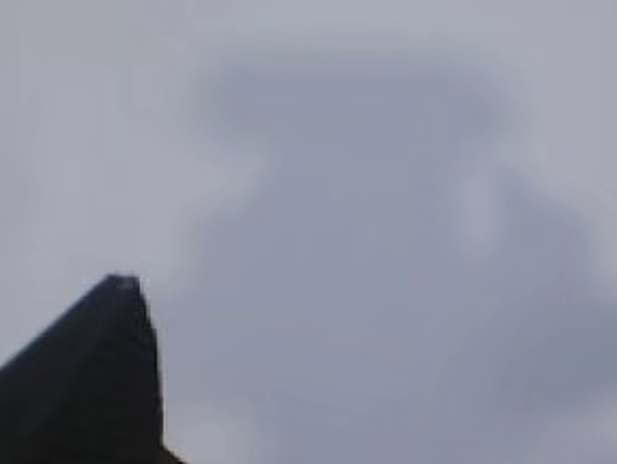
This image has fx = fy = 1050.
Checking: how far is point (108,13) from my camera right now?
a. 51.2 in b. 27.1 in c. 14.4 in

c

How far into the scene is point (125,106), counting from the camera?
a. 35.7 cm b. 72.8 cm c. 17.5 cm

a

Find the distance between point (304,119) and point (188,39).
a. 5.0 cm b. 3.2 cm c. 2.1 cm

a

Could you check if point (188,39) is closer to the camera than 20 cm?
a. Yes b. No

b

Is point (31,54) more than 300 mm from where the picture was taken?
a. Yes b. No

a

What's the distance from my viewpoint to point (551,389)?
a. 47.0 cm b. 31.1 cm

b

